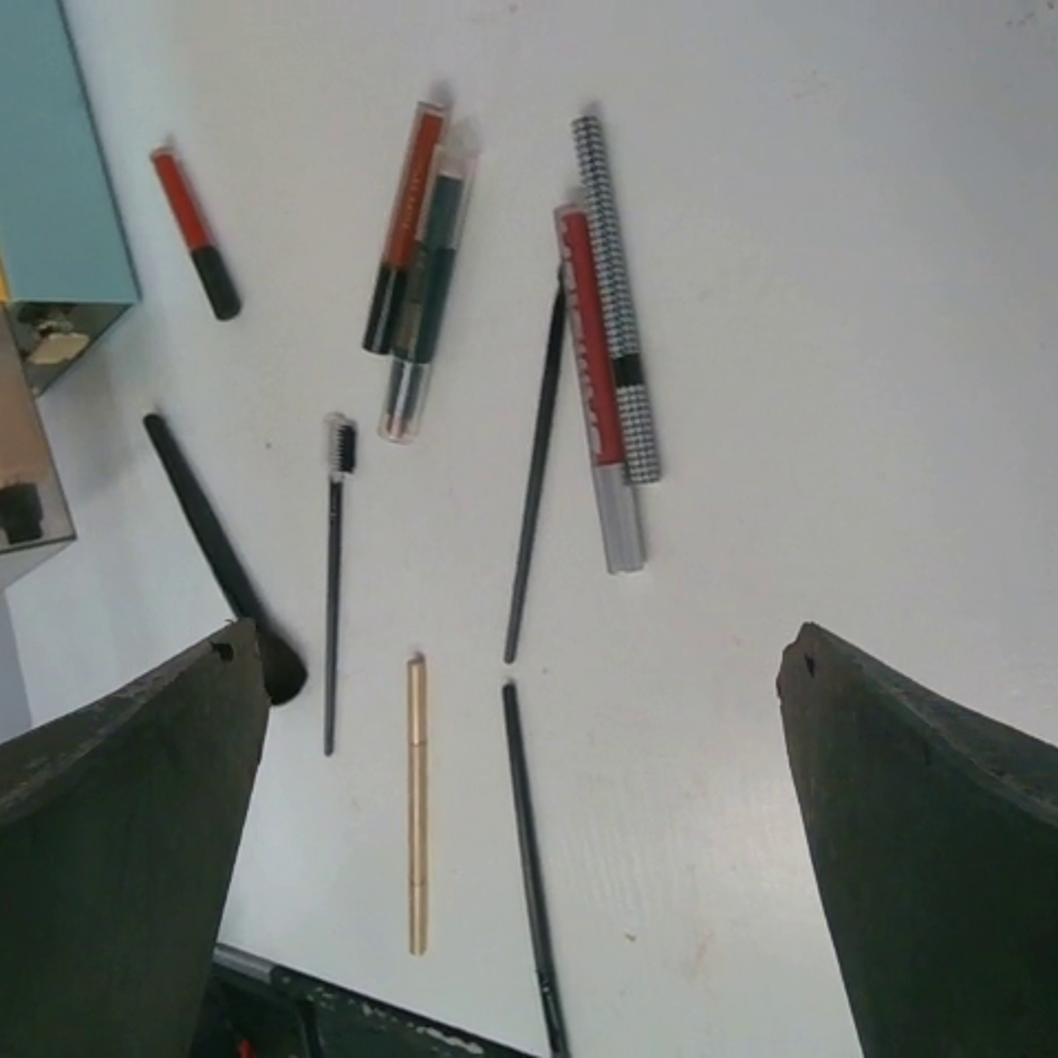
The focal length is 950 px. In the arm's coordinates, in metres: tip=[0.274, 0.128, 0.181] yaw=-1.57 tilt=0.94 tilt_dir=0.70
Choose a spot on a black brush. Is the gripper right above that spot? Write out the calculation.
Black brush: pixel (190, 497)
Going straight down, the gripper lands at: (917, 487)
Offset right in the image ≈ -0.396 m
Offset up in the image ≈ -0.053 m
Image right, in the arm's axes = (cos(yaw), sin(yaw)) = (cos(-1.57), sin(-1.57)) = (0.001, -1.000)
Image up, in the arm's axes = (-sin(yaw), cos(yaw)) = (1.000, 0.001)
Move = offset right · image right + offset up · image up = -0.396 · (0.001, -1.000) + (-0.053) · (1.000, 0.001) = (-0.053, 0.396) m
Goal = tip + move = (0.274, 0.128) + (-0.053, 0.396) = (0.221, 0.524) m
Length of the move = √((-0.053)² + 0.396²) = 0.400 m
Lined up (within 0.02 m)? 0.400 ≥ 0.02, so no
